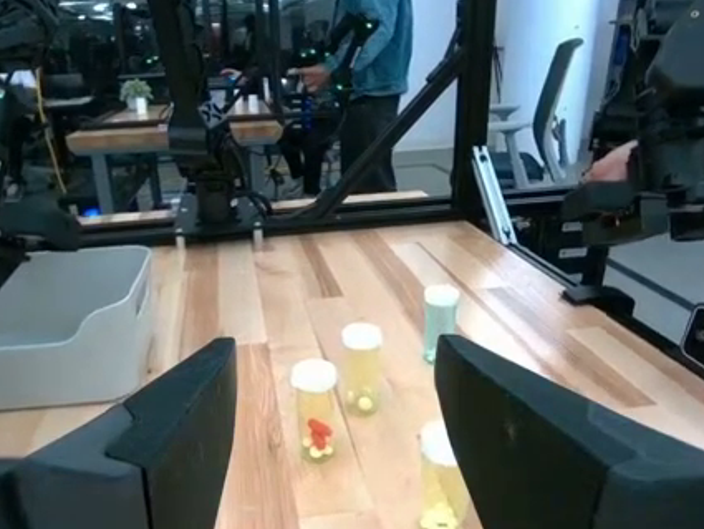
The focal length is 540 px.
distance from camera to the point at column 542, row 95?
A. 110 inches B. 183 inches
A.
distance from camera to the point at column 131, row 126?
A. 72 inches B. 104 inches
A.
distance from camera to the point at column 514, row 427?
A. 10 inches B. 3 inches C. 6 inches
B.
distance from camera to the point at column 391, row 272?
A. 6 inches B. 24 inches C. 50 inches D. 12 inches
B.
